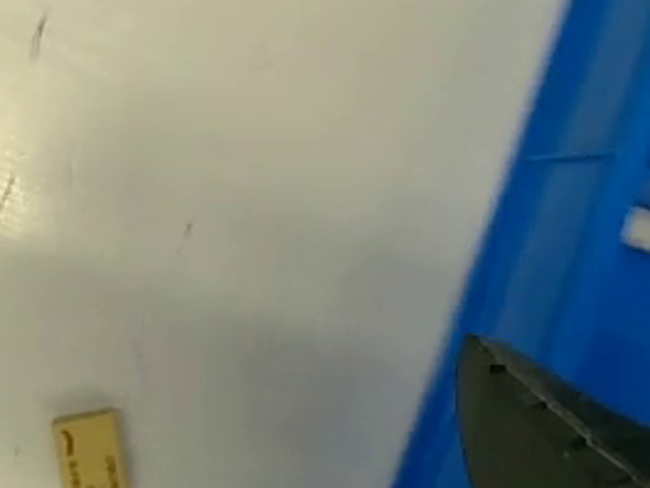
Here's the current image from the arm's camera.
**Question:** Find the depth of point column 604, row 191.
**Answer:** 29.3 cm

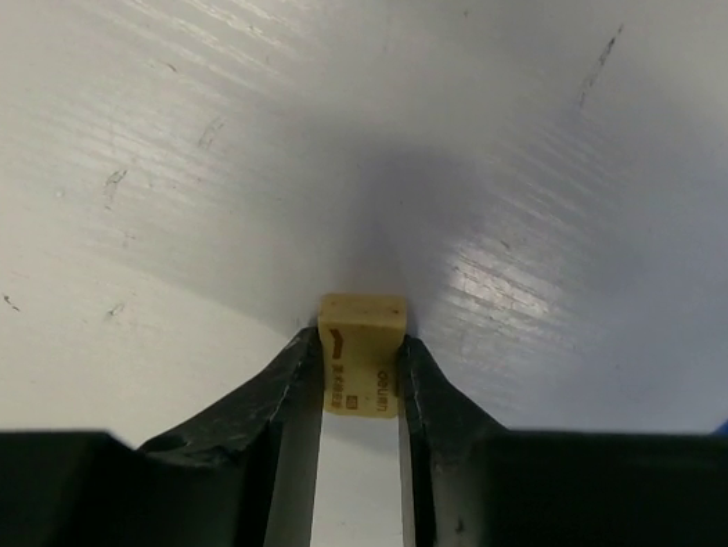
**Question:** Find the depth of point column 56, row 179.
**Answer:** 12.8 cm

